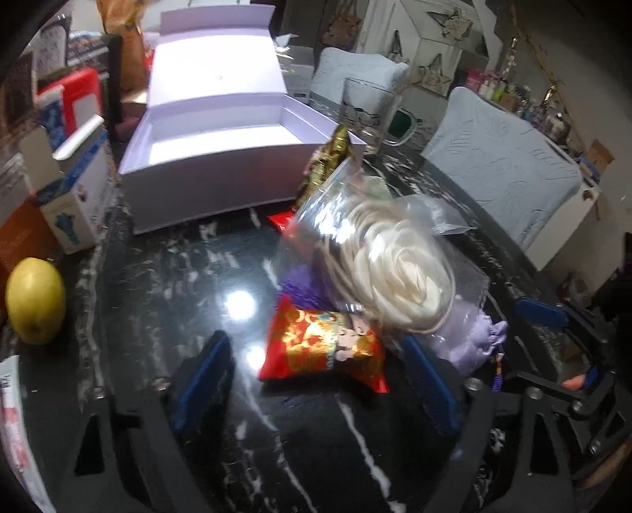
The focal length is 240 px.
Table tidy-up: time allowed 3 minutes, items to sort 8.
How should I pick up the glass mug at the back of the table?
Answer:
By its handle, gently and upright.
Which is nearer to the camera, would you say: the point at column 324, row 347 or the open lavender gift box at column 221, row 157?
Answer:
point at column 324, row 347
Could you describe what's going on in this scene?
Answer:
A gripper with blue-padded fingers is reaching over a dark, marble-patterned table. In front of it are a shiny red-and-gold packet and a clear plastic bag holding something cream-coloured and swirled, with an open pale box behind them. A yellow fruit and some cartons sit on the left, and covered chairs and a cluttered surface are in the background.
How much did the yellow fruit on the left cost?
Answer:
Can't tell from a photo.
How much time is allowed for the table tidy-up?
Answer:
The time allowed is 3 minutes.
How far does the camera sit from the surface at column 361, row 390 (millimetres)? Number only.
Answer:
124
